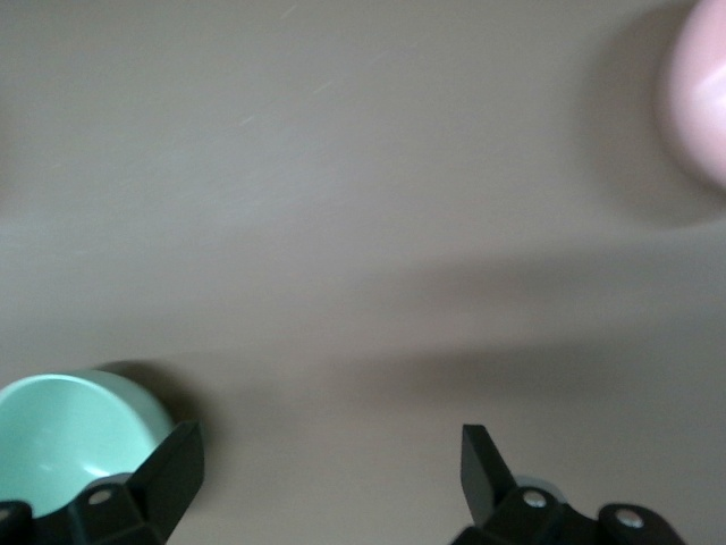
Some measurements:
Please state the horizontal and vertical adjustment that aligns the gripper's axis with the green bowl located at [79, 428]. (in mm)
201 left, 74 down
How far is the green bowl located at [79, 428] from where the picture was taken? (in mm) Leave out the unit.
324
